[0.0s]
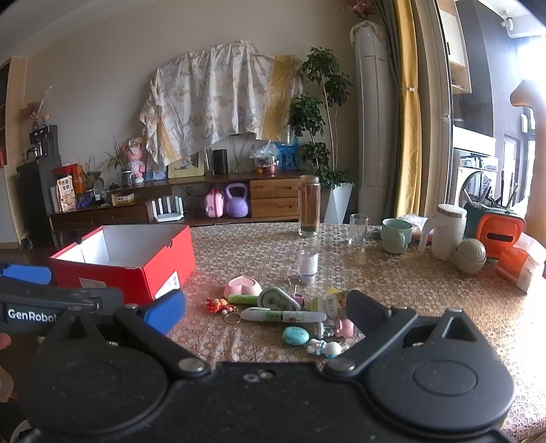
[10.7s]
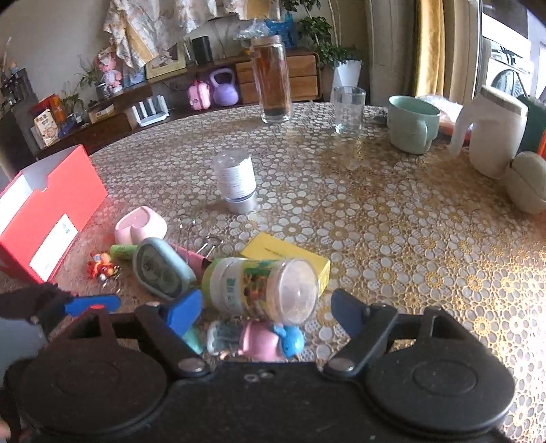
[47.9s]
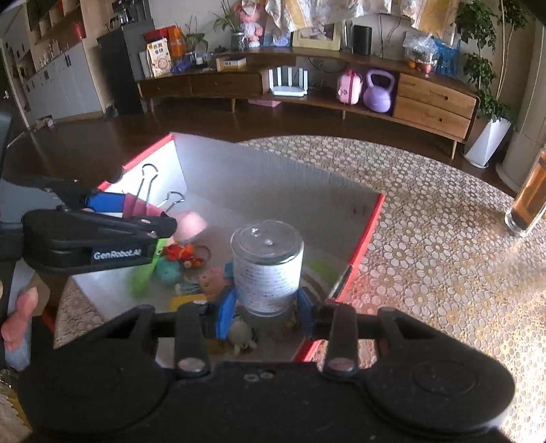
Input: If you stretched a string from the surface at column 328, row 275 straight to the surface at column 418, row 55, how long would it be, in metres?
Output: 1.55
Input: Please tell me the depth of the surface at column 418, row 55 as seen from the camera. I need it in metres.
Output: 1.01
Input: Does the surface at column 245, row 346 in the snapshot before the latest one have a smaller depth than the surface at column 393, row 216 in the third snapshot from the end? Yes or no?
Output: Yes.
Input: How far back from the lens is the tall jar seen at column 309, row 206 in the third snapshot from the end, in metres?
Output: 0.72
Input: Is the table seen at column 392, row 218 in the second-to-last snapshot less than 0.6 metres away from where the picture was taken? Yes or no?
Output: Yes.
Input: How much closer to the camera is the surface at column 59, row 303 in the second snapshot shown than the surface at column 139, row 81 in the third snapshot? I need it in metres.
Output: 1.55
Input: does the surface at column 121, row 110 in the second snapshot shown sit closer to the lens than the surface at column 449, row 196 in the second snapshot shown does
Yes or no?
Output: No.
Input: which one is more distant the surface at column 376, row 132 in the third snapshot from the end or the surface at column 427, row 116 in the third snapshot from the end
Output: surface at column 376, row 132 in the third snapshot from the end
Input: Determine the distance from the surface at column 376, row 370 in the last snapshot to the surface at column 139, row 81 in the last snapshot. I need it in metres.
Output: 2.40
